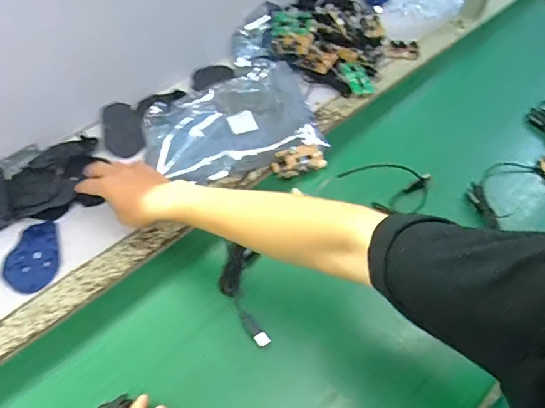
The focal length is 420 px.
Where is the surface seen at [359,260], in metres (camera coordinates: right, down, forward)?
(0.081, 0.053, 0.394)

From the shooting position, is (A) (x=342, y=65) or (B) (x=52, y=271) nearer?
(B) (x=52, y=271)

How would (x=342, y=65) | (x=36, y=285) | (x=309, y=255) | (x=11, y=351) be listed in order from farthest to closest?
(x=342, y=65) → (x=36, y=285) → (x=11, y=351) → (x=309, y=255)

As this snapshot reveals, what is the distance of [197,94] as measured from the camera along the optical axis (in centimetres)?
76.8

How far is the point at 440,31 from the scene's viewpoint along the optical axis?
97.6 cm

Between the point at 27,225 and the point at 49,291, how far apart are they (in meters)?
0.130

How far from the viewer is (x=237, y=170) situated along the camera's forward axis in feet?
2.174

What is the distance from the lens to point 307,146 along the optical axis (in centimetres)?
69.1

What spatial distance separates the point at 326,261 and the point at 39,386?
42.5 cm

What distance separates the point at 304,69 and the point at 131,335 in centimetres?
58.0

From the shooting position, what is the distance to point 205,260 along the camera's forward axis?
2.016ft

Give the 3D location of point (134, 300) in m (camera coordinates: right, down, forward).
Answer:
(-0.199, 0.139, 0.610)

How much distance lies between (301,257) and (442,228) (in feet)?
0.469

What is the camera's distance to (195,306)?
0.616 metres

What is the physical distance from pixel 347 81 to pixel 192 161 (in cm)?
33.9

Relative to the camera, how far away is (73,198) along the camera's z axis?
64.4 centimetres

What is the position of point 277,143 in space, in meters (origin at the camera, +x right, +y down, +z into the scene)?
(0.009, -0.099, 0.692)

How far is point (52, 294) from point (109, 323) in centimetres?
9.2

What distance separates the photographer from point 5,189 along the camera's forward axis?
25.31 inches

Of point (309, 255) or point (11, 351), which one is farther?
point (11, 351)

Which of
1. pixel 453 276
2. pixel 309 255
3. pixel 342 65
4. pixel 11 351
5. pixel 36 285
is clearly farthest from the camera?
pixel 342 65

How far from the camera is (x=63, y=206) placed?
639 mm

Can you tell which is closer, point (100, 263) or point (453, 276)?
point (453, 276)
